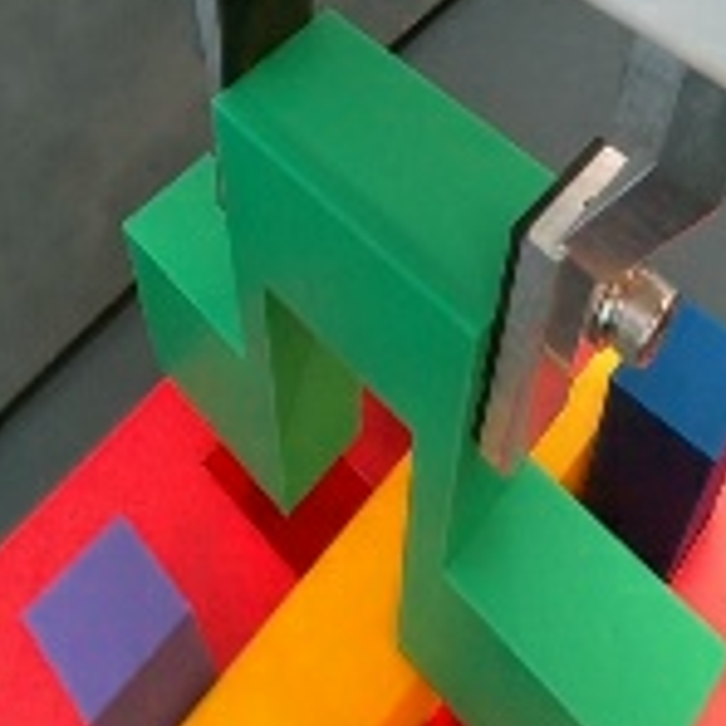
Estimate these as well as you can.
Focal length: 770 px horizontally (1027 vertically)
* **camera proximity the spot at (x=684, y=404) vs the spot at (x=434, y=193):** the spot at (x=434, y=193)
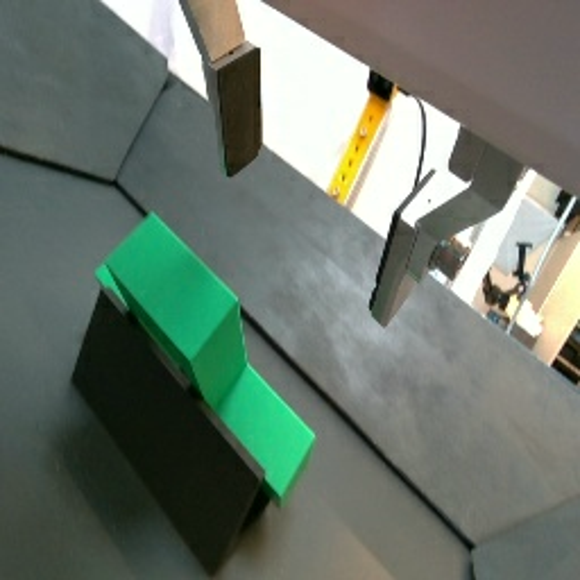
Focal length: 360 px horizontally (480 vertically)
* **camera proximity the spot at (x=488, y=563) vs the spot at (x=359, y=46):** the spot at (x=359, y=46)
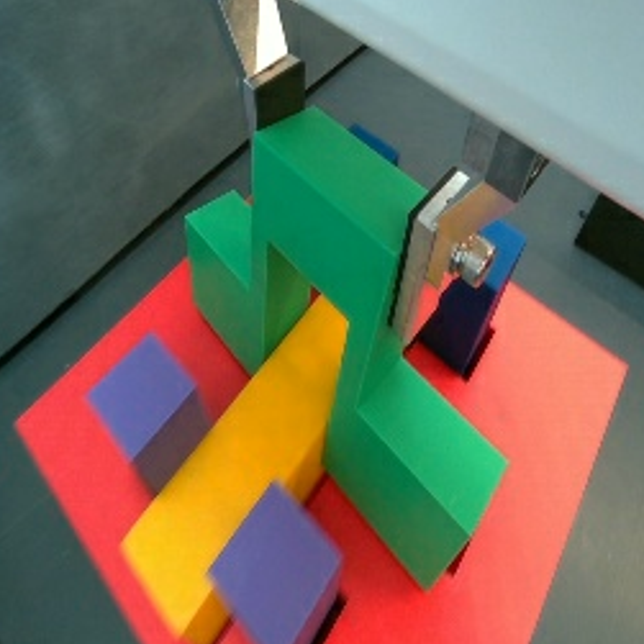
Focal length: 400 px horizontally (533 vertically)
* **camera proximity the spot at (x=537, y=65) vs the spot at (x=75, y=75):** the spot at (x=537, y=65)
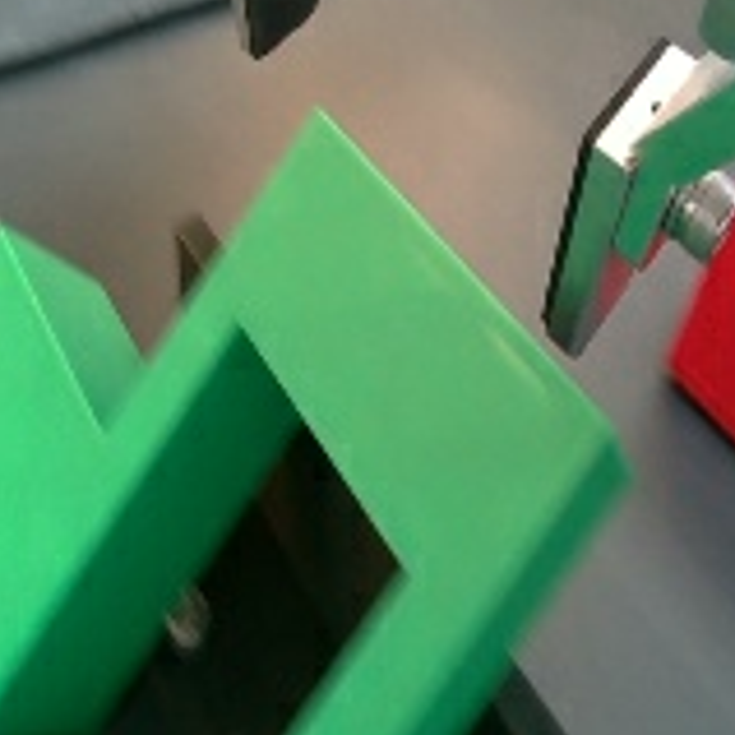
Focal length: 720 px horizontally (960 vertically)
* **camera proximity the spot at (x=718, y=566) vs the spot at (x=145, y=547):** the spot at (x=145, y=547)
